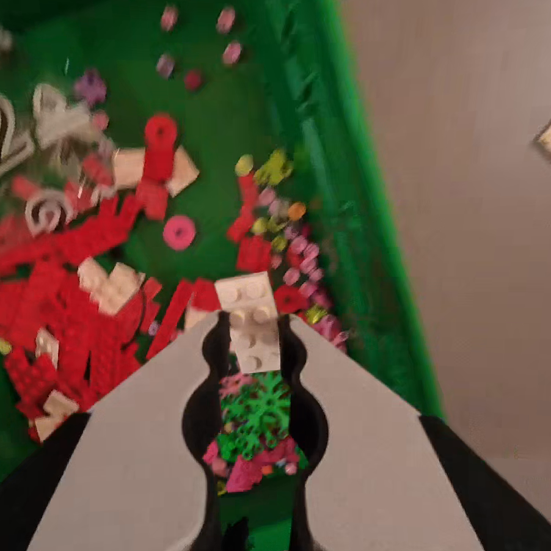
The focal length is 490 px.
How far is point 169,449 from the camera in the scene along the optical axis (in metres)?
0.081

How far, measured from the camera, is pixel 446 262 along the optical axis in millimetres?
279

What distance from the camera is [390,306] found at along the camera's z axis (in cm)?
18.8

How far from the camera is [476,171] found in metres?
0.277

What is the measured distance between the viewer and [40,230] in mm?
241

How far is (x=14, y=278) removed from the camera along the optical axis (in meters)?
0.262
